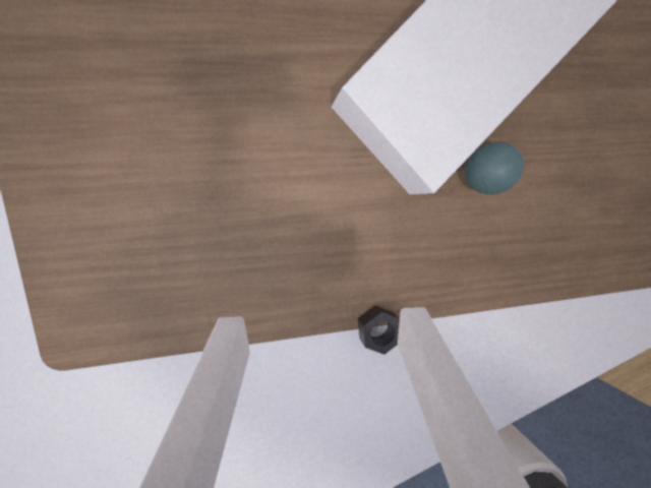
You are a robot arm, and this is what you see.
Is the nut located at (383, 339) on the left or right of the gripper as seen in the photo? right
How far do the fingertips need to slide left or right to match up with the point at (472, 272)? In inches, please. right by 5.4
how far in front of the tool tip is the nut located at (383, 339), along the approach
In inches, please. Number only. 3.3
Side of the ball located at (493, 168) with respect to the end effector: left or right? right
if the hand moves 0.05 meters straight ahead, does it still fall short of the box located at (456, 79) Yes.
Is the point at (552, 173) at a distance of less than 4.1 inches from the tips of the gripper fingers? No.
